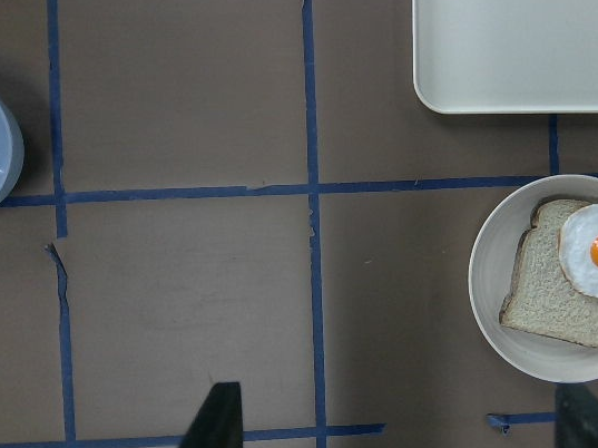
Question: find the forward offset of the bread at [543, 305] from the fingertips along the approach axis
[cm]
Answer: 32.6 centimeters

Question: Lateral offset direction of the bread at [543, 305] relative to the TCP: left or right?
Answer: right

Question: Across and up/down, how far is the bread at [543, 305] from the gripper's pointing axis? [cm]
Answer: 16.5 centimeters to the right, then 7.0 centimeters down

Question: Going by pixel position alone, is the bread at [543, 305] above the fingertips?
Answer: yes

